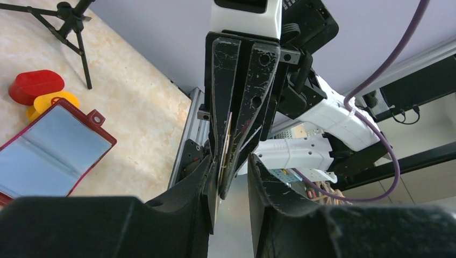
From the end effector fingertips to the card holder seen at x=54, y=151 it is 31.8 centimeters.
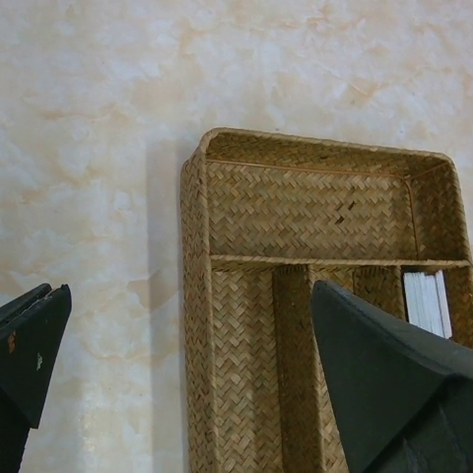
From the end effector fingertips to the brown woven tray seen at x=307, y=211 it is 28.6 centimeters.
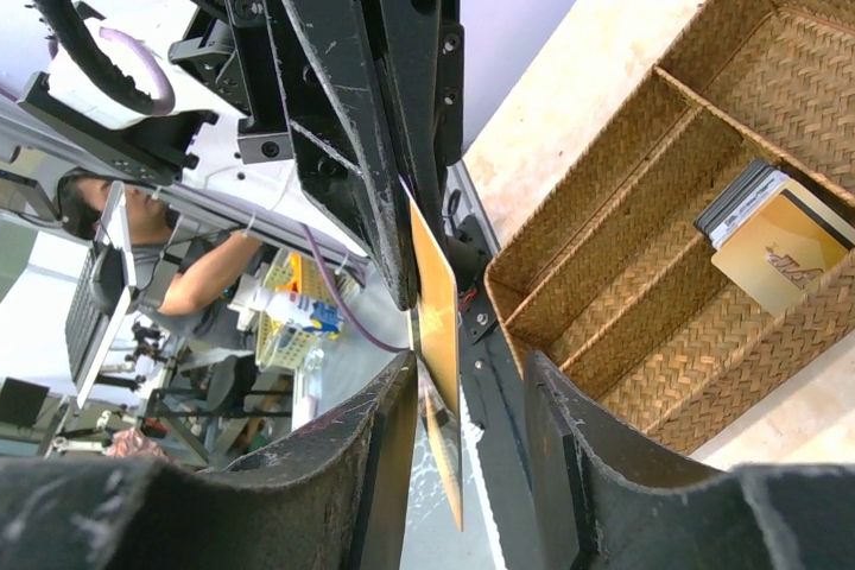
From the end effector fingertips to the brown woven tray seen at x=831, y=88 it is 36.9 centimeters.
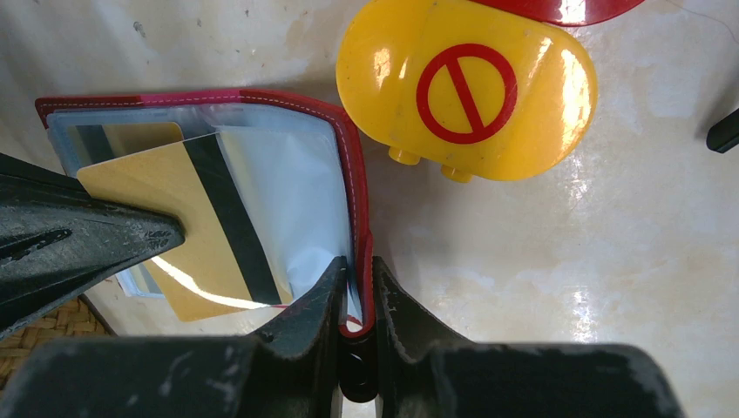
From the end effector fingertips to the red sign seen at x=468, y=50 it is 9.0 centimeters.
